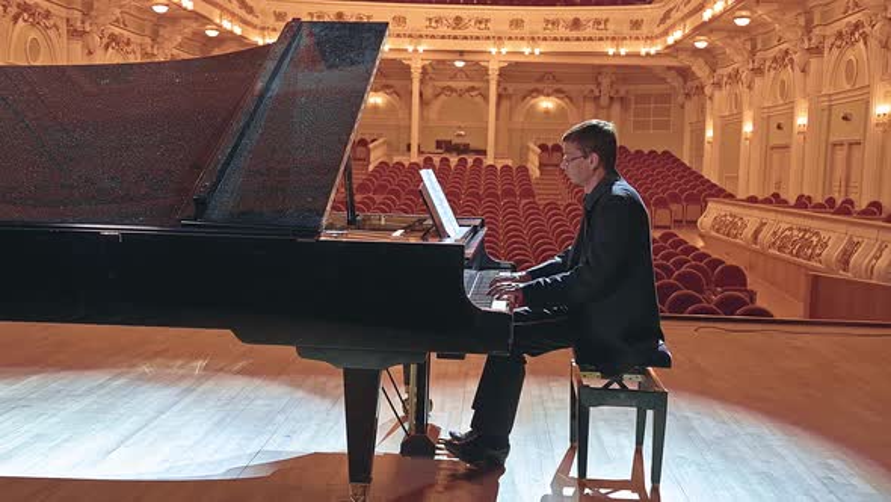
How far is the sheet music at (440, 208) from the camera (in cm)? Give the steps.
Edges: (421, 168), (453, 240)
Physical span ≈ 29.0 cm
Span in the image = √((453 - 421)² + (240 - 168)²) = 79 px
Focal length ≈ 930 px
Distance = focal length · physical span / span in the image = 930 · 29.0 / 79 = 341.4 cm
